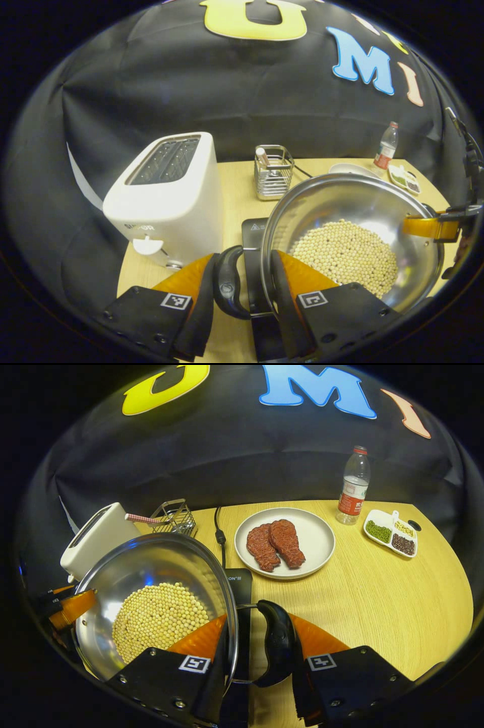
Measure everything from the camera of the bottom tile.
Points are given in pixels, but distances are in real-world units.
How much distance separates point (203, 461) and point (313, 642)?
0.489 metres

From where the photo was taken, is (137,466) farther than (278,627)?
Yes

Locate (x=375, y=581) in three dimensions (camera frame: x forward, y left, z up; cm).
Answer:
(22.3, -25.1, -7.5)

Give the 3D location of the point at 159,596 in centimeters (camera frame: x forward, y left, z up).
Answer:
(20.7, 12.4, -8.2)

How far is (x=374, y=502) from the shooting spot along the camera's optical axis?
0.405m

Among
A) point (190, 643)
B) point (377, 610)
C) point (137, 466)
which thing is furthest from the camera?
point (137, 466)

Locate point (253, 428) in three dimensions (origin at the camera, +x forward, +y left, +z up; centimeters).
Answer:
(31.1, -2.0, 34.7)

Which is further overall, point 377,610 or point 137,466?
point 137,466

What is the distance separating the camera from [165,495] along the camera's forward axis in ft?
1.458

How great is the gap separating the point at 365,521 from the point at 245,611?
0.373 m

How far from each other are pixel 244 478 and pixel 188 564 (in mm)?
349

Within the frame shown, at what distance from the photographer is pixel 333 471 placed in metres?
0.375

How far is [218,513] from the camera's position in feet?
1.566

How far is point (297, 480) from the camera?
418 mm

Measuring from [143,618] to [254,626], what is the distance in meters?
0.166

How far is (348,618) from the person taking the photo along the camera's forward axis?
0.193 m

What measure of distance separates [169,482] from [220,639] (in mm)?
482

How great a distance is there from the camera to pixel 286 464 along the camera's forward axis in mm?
386

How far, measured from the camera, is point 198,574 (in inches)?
7.68

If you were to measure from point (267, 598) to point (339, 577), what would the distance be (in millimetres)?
143

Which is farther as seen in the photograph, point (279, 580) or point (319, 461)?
point (319, 461)

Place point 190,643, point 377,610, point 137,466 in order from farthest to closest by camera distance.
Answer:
point 137,466, point 377,610, point 190,643

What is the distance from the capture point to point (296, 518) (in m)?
0.380
